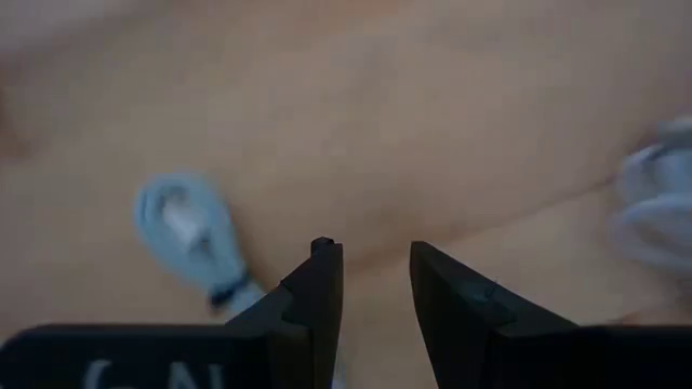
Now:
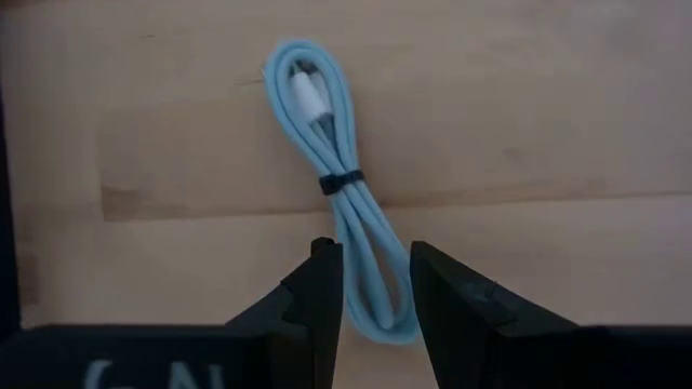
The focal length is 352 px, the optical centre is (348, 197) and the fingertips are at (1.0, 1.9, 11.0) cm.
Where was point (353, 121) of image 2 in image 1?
[232, 231]
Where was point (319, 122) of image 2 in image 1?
[197, 245]
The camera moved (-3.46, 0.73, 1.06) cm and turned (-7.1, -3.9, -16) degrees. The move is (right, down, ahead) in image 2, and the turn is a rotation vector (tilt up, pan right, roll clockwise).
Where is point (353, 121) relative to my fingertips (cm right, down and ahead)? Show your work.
Same point in image 1: (232, 231)
Lens distortion: small
Without the rotation = (232, 231) rotated by (7.1, 3.9, 16) degrees = (259, 158)
Parallax in x = 259 − 353 = -94 px
Pixels from centre = 259 − 348 = -89 px
Depth = (focal length × move right − pixels from centre × move ahead) / parallax = (352 × (-3.46) − (-89) × 1.06) / (-94) = (-1217.92 − (-94.34)) / (-94) = -1123.58 / (-94) = 12.0 cm
Right of the camera = (x − centre x) × depth / focal length = (353 − 348) × 12.0 / 352 = 0.2 cm
Down from the camera = (y − centre y) × depth / focal length = (121 − 197) × 12.0 / 352 = -2.6 cm
From the fingertips = (right, down, depth) − fingertips = (0.2, -2.6, 12.0) − (1.0, 1.9, 11.0) = (-0.8, -4.5, 1.0) cm
Between the fingers? no
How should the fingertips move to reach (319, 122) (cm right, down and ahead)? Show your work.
Same point in image 1: (197, 245)
Lens distortion: small
Without the rotation = (197, 245) rotated by (7.1, 3.9, 16) degrees = (223, 162)
Parallax in x = 223 − 319 = -96 px
Pixels from centre = 223 − 348 = -125 px
Depth = (focal length × move right − pixels from centre × move ahead) / parallax = (352 × (-3.46) − (-125) × 1.06) / (-96) = (-1217.92 − (-132.5)) / (-96) = -1085.42 / (-96) = 11.3 cm
Right of the camera = (x − centre x) × depth / focal length = (319 − 348) × 11.3 / 352 = -0.9 cm
Down from the camera = (y − centre y) × depth / focal length = (122 − 197) × 11.3 / 352 = -2.4 cm
From the fingertips = (right, down, depth) − fingertips = (-0.9, -2.4, 11.3) − (1.0, 1.9, 11.0) = (-1.9, -4.3, 0.3) cm
Between the fingers? no
